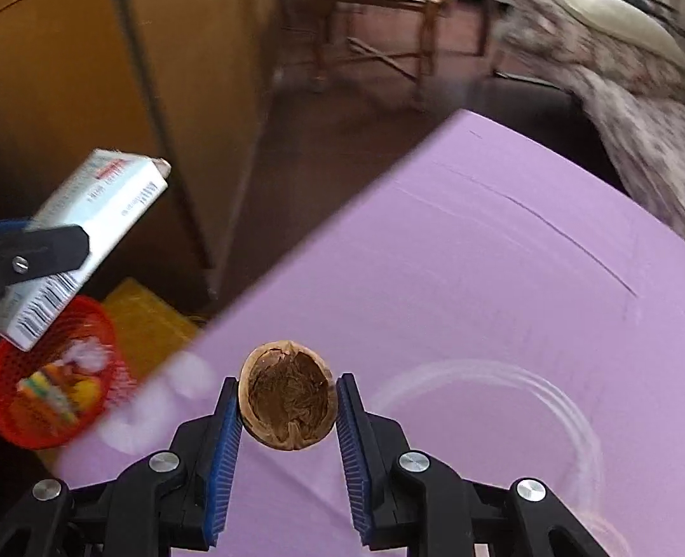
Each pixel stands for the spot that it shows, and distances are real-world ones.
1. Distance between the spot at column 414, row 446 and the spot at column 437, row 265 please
4.9 in
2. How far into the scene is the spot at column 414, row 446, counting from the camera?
7.4 in
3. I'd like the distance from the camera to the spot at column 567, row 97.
61.4 in
